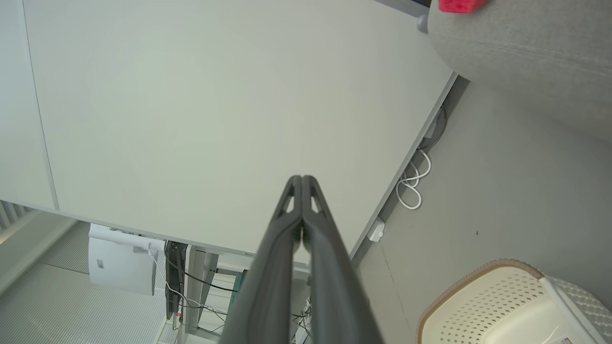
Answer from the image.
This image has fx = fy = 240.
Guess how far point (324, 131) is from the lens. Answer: 734 millimeters
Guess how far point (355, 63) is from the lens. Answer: 639 millimeters
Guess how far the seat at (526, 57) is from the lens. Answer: 199 millimeters
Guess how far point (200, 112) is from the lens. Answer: 688 millimeters
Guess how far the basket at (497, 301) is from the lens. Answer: 414 millimeters
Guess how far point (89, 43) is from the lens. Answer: 579 millimeters
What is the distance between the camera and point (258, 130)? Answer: 722 millimeters
